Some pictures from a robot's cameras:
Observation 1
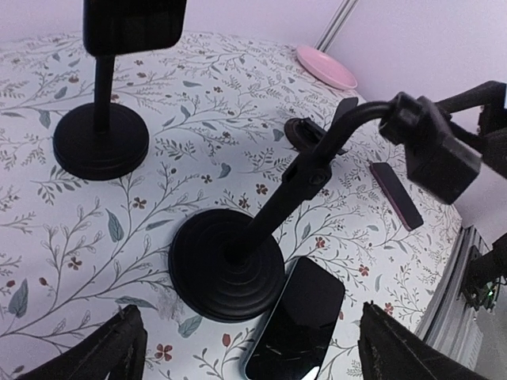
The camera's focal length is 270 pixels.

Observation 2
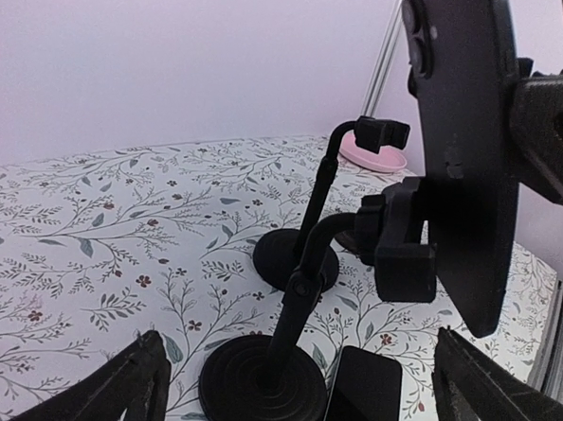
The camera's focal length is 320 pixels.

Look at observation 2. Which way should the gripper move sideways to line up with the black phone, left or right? right
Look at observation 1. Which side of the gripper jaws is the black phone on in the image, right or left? left
